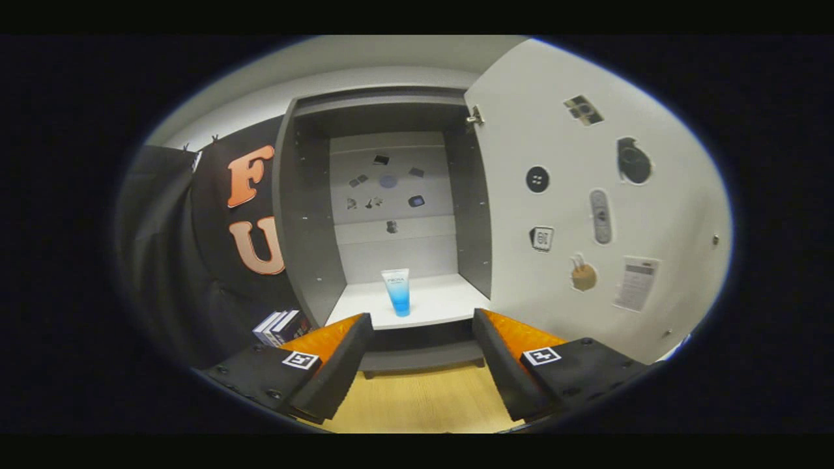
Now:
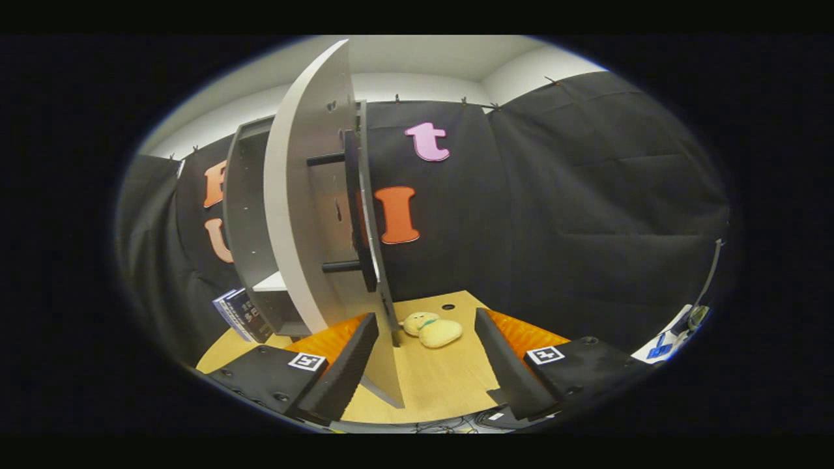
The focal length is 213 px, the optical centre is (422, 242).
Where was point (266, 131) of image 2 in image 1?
[335, 112]
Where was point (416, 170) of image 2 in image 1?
hidden
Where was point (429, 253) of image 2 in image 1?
hidden
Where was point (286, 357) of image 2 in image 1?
on the gripper
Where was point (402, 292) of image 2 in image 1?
hidden
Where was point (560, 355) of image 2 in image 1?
on the gripper
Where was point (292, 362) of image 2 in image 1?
on the gripper
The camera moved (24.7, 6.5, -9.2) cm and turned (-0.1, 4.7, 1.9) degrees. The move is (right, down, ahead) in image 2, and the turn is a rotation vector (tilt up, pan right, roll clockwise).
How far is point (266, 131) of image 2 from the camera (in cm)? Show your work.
Match in image 1: (335, 112)
Lens distortion: too large to triangulate
Depth by eye: about 43.2 cm
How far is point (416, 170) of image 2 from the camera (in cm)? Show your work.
Match in image 1: hidden, so can't triangulate
Depth by eye: about 97.4 cm
